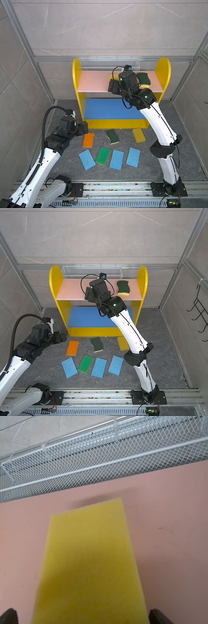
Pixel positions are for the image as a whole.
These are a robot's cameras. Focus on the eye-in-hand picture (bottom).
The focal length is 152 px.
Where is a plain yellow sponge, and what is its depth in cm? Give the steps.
Location: (87, 572)
Opposite edges: (37, 587), (137, 568)
Size in the image = √((137 − 37)² + (587 − 568)²) = 102 px
True size ≈ 6.5 cm
Depth = focal length × true size / size in the image = 152 × 6.5 / 102 = 9.7 cm
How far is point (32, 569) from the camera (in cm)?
15.3
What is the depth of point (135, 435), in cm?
27.9
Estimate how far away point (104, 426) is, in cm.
28.0
